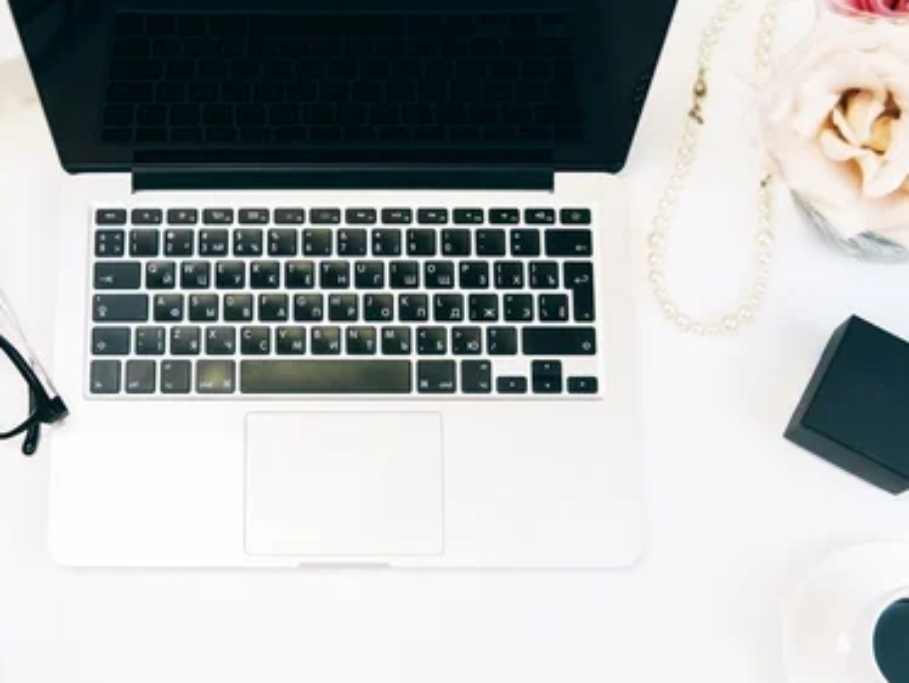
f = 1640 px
- The laptop keyboard near (341, 302) length? I need it in millimetres. No need to be exact. Write numbers in words.
- two hundred seventy millimetres
